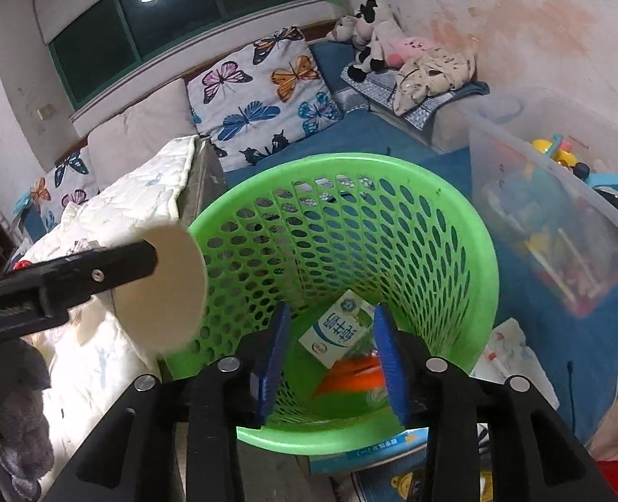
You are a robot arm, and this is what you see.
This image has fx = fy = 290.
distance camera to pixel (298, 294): 40.5 cm.
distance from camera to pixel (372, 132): 97.9 cm.
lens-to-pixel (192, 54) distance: 144.2 cm.
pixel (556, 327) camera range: 33.5 cm.
